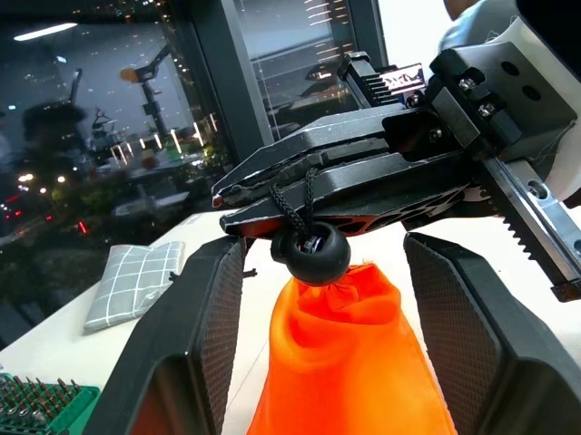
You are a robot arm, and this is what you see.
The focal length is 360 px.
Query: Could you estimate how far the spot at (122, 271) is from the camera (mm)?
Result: Around 556 millimeters.
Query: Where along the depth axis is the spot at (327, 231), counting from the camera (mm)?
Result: 89 millimeters from the camera.
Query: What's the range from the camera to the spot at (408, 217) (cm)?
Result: Roughly 12.9 centimeters from the viewpoint.
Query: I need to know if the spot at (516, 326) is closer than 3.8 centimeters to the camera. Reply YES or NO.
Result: NO
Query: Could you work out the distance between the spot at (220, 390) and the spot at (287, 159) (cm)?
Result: Around 5.8 centimeters.
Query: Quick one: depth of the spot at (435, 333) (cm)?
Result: Looks like 8.6 centimeters.
